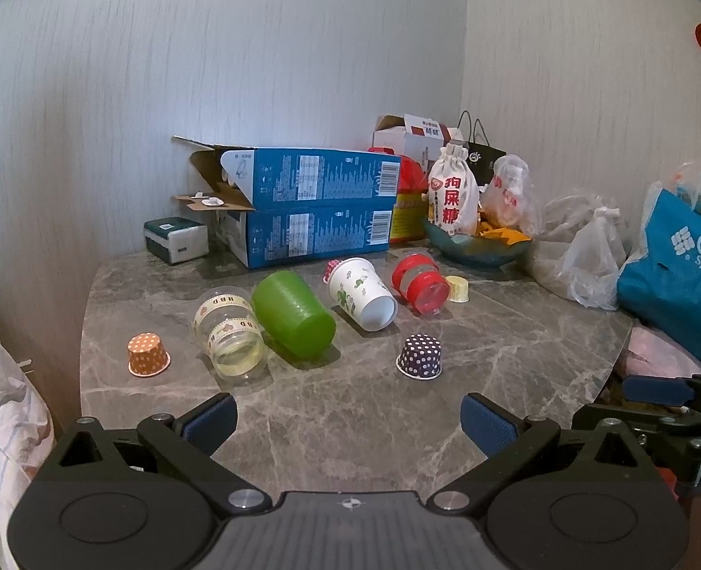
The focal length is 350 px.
<question>Which of the two, the point at 185,388 or the point at 516,369, is further from the camera?</question>
<answer>Looks like the point at 516,369.</answer>
<question>how far away is the dotted dark cup at pixel 419,355 from the point at 185,388</question>
<answer>It comes to 22.5 centimetres.</answer>
<question>What's farther from the viewpoint: the dotted dark cup at pixel 419,355 or the point at 396,23?</question>
<answer>The farther one is the point at 396,23.</answer>
<question>From where this photo was taken, how far away is the point at 356,308?</question>
<answer>It's about 39.4 centimetres away.</answer>
<question>Taking depth into account, what's the distance between the point at 300,324 and the point at 396,23?</question>
<answer>They're about 94.6 centimetres apart.</answer>
<question>I wonder if the point at 408,276 is further away from the camera than the point at 300,324. Write 1 for yes and 0 for no.</question>
<answer>1</answer>
<question>Let me check the distance from the point at 408,276 to the point at 516,369.</question>
<answer>Estimated: 18.6 centimetres.</answer>
<question>Tell me the distance from the viewpoint to the point at 253,315.</question>
<answer>Looks like 32.4 centimetres.</answer>
